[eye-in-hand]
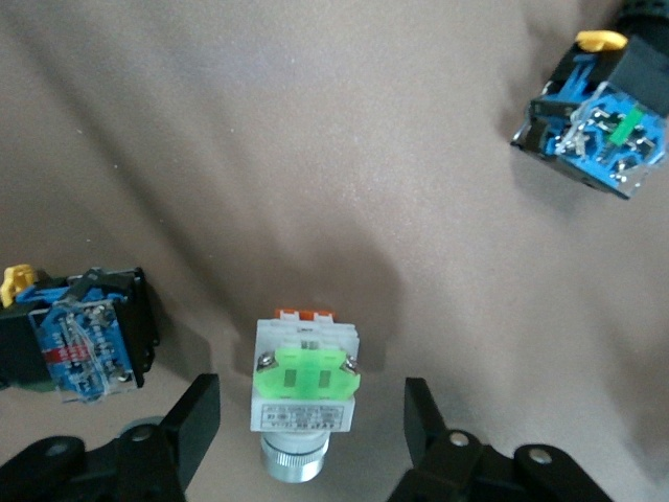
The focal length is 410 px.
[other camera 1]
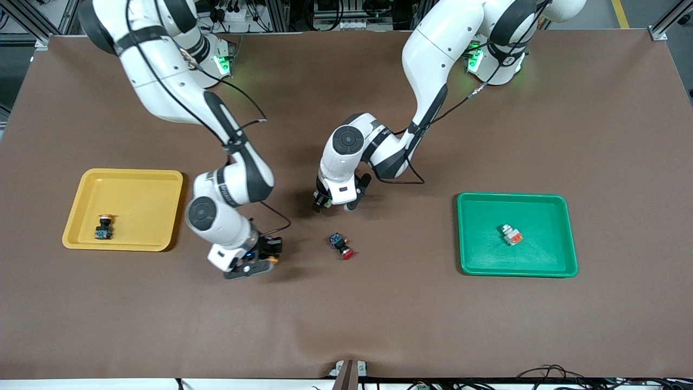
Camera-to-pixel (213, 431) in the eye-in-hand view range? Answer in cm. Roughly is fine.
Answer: 15 cm
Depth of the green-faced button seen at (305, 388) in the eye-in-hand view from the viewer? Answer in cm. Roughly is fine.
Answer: 14 cm
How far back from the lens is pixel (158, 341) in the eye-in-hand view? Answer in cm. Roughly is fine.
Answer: 15 cm
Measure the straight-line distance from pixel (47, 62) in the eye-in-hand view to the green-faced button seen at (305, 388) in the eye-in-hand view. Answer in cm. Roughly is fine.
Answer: 13 cm
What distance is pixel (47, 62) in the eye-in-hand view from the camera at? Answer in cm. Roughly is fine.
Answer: 12 cm
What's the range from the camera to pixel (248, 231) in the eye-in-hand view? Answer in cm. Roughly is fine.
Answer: 15 cm
